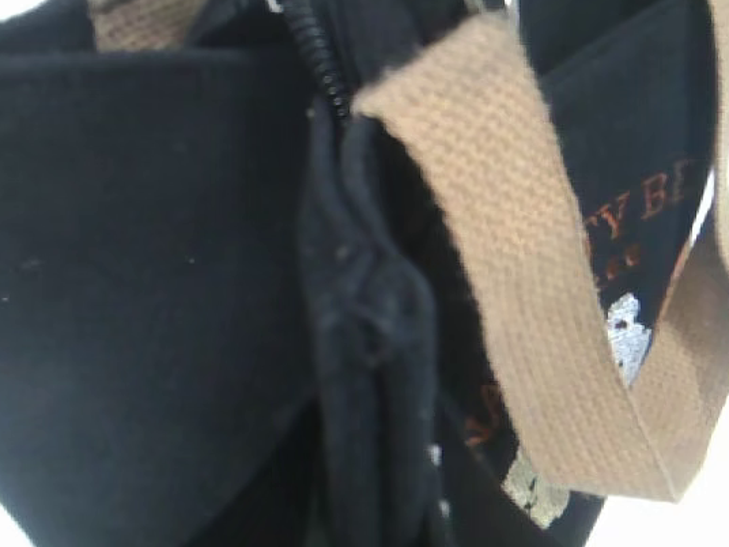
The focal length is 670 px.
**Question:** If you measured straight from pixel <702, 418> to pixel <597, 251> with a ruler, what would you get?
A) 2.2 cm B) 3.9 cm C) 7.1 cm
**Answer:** C) 7.1 cm

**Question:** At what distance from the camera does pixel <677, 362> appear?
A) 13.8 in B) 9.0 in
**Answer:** B) 9.0 in

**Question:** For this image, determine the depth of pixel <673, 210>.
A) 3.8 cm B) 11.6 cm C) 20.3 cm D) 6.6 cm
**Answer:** C) 20.3 cm

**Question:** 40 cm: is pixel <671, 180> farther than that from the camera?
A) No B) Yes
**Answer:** A) No

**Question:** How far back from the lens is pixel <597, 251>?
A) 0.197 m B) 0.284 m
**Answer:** A) 0.197 m

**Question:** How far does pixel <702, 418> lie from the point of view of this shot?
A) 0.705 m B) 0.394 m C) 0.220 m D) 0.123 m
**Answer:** C) 0.220 m

